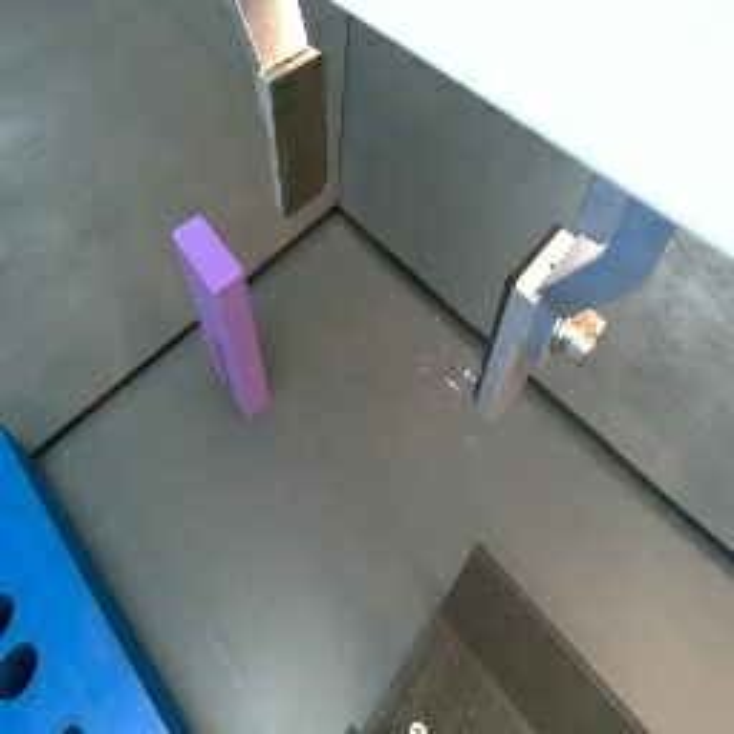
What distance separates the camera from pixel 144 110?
1.111ft

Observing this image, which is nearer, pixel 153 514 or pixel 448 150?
pixel 153 514

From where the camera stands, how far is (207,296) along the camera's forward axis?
269 millimetres

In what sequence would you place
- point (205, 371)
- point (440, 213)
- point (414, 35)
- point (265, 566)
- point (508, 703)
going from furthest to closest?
point (440, 213) > point (205, 371) > point (265, 566) > point (508, 703) > point (414, 35)

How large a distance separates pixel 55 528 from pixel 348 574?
0.166 metres

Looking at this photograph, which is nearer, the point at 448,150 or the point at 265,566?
the point at 265,566

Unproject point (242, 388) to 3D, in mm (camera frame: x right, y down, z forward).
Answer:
(-80, 9, 310)

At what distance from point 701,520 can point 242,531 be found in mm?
293

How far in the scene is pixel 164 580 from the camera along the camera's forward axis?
0.913 ft

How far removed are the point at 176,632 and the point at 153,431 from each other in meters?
0.112

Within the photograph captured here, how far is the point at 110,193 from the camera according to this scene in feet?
1.079

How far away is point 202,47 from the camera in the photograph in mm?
358

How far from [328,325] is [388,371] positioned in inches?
2.36

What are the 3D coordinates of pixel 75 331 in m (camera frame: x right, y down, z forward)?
(-0.203, -0.021, 0.321)

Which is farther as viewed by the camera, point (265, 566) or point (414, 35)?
point (265, 566)

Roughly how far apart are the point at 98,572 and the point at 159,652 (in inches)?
2.20

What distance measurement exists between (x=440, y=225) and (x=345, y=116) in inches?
5.17

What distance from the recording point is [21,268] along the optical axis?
0.303 metres

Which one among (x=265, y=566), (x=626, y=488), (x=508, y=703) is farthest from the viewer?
(x=626, y=488)

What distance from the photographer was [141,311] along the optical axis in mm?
342

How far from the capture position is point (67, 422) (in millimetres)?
320

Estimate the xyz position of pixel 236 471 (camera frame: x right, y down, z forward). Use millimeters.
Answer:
(-85, 53, 312)

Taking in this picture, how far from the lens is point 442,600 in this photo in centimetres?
27.2
